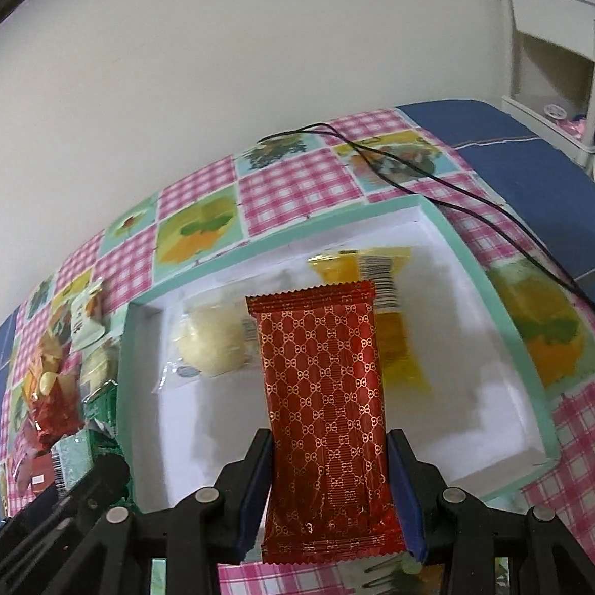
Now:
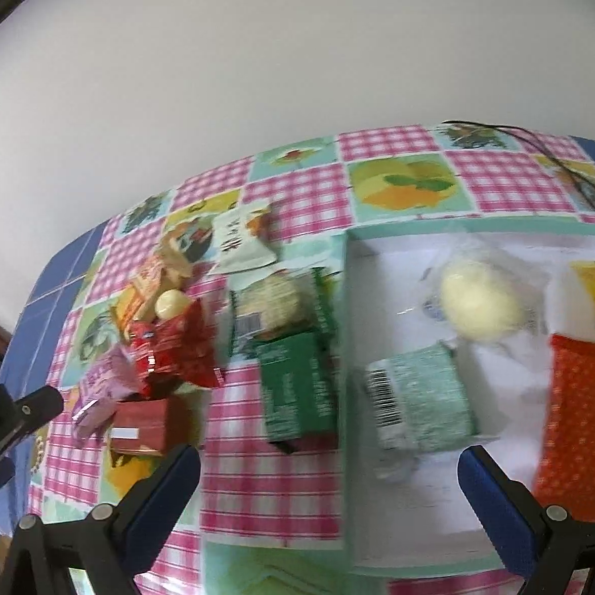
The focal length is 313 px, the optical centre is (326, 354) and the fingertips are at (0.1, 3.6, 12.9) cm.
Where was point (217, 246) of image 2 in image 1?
[72, 328]
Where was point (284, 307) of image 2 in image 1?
[100, 374]
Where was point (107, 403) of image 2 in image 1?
[28, 461]
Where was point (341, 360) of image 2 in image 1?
[117, 410]
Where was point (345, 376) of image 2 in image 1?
[121, 422]
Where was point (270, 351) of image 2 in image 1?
[91, 410]
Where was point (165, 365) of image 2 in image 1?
[45, 429]
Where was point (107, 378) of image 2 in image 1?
[23, 443]
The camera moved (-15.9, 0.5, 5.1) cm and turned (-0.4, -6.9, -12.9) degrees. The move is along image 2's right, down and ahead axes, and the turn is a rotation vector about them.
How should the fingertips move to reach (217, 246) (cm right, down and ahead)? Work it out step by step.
In image 1: (72, 328)
Lens distortion: too large to triangulate
Depth by eye ≈ 27.6 cm
Right of the camera ≈ -10.5 cm
Down from the camera ≈ -10.5 cm
Offset = (right, down, depth) − fingertips = (-10.5, -10.5, 27.6) − (0.1, 3.6, 12.9) = (-10.6, -14.1, 14.7) cm
Between the fingers? no
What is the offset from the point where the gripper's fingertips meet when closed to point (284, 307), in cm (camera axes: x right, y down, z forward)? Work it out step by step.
In image 1: (100, 374)
Lens distortion: too large to triangulate
Depth by eye ≈ 22.1 cm
Right of the camera = (x − centre x) × depth ÷ focal length = (284 − 326) × 22.1 ÷ 313 = -3.0 cm
Down from the camera = (y − centre y) × depth ÷ focal length = (307 − 354) × 22.1 ÷ 313 = -3.3 cm
Offset = (right, down, depth) − fingertips = (-3.0, -3.3, 22.1) − (0.1, 3.6, 12.9) = (-3.1, -6.9, 9.2) cm
Between the fingers? no
